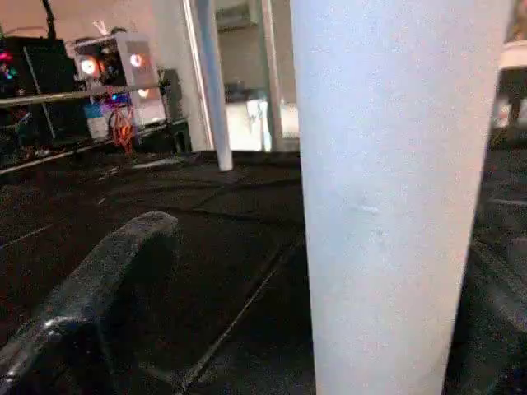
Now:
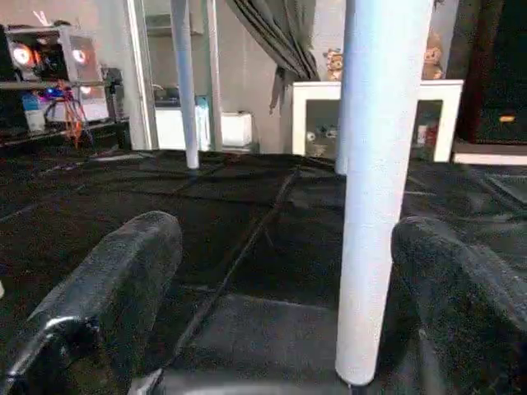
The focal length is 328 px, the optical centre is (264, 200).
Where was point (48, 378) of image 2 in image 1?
on the gripper
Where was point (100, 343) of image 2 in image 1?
on the gripper
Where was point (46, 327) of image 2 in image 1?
on the gripper
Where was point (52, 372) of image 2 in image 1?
on the gripper
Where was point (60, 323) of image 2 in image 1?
on the gripper
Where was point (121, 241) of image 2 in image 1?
on the gripper
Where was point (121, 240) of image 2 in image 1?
on the gripper
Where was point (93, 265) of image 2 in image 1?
on the gripper
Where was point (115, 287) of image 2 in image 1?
on the gripper
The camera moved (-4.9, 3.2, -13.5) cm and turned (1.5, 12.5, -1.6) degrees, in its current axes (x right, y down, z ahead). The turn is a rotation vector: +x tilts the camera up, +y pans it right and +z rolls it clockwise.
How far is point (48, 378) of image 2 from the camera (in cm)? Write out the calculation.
Same point in image 1: it moves with the camera, so can't triangulate
Depth by eye: about 5.2 cm
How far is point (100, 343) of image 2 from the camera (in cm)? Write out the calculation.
Same point in image 1: it moves with the camera, so can't triangulate
Depth by eye: about 6.0 cm
